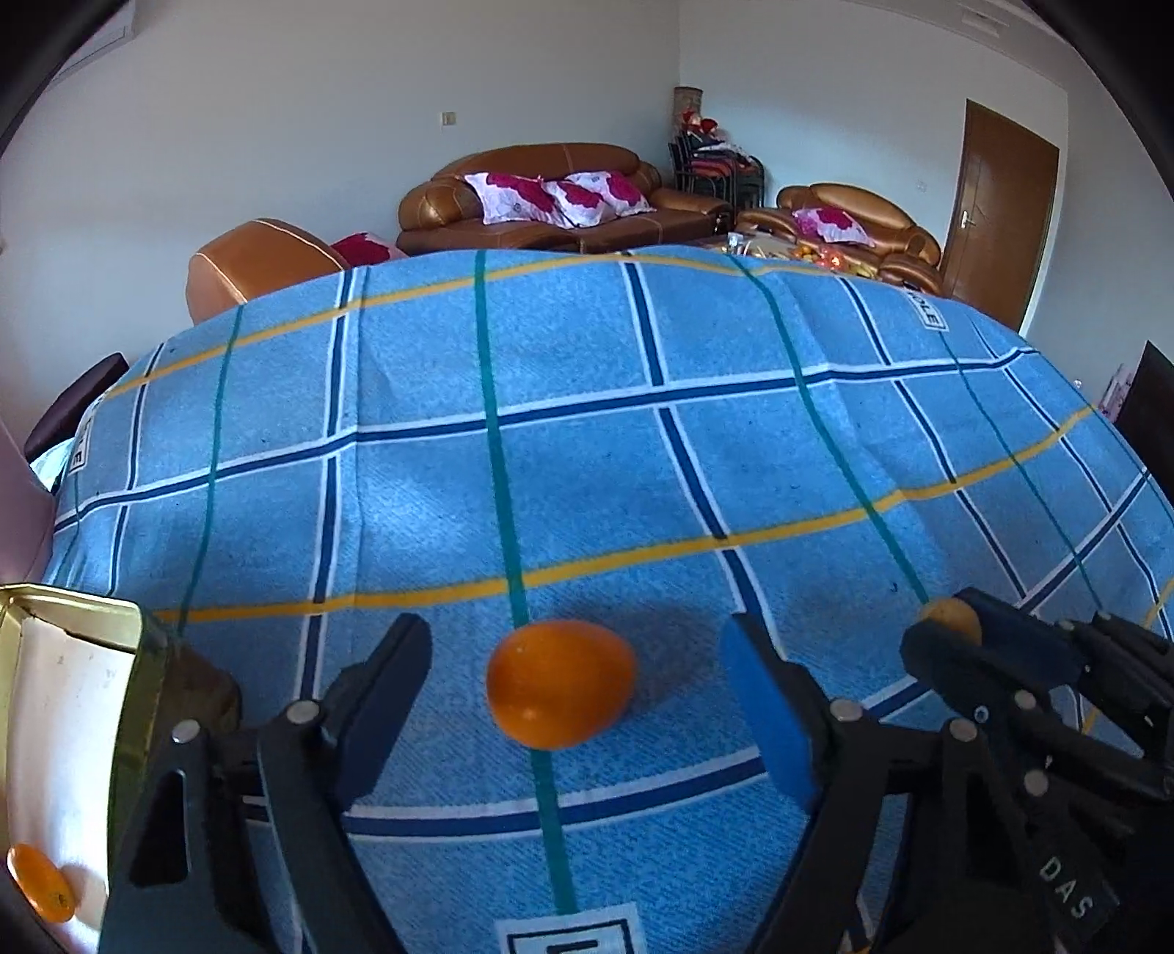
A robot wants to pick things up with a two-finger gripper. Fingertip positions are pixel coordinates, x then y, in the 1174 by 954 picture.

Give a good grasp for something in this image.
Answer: [[560, 617], [569, 790]]

